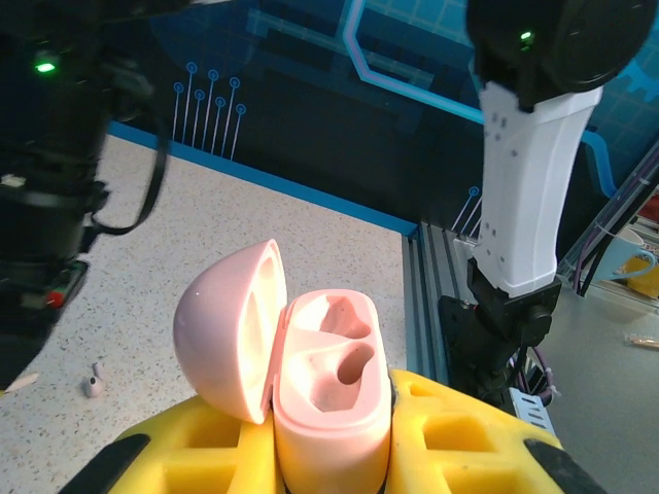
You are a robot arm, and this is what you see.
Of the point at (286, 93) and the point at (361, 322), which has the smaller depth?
point at (361, 322)
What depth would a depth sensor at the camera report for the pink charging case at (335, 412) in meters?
0.066
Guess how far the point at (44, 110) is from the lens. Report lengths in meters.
0.179
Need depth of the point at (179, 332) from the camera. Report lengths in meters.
0.068
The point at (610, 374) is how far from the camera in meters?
0.549
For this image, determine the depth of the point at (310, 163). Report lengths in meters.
0.715
